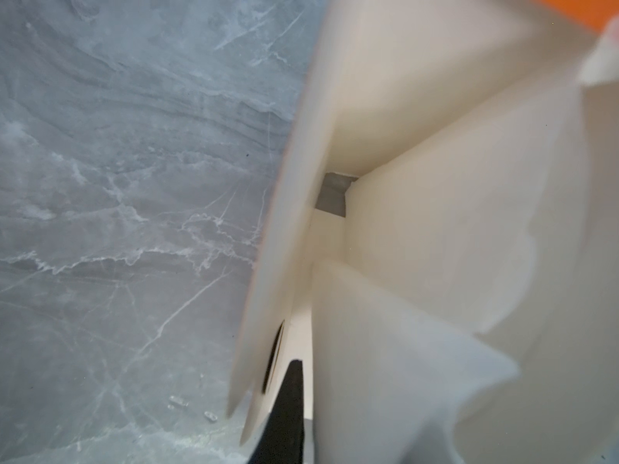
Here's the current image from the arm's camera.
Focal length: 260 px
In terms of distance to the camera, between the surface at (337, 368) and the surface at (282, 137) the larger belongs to the surface at (282, 137).
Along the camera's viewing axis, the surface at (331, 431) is sixty-three millimetres out.
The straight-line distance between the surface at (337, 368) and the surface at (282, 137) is one hundred twenty-seven millimetres.
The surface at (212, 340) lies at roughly one hundred forty-one millimetres from the camera.
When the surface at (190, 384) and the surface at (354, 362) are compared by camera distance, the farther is the surface at (190, 384).
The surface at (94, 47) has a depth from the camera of one hundred fifty-five millimetres.
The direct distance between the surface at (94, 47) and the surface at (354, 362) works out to two hundred nine millimetres.
